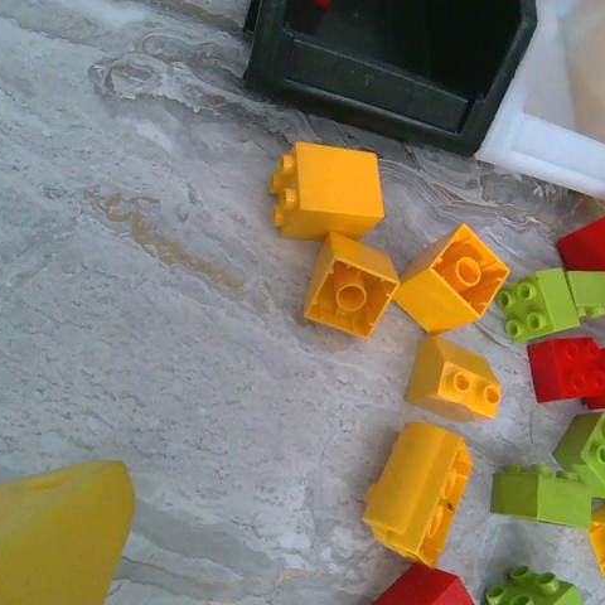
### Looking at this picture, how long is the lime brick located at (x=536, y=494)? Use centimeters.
4.3 cm.

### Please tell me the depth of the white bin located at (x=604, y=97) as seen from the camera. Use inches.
12.9 in.

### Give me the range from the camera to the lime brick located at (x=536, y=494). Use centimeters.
21.4 cm.

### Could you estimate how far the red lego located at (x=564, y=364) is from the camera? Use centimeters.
25.5 cm.

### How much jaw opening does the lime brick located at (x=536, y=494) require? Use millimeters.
24 mm.

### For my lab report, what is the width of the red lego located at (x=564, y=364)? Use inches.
1.4 in.

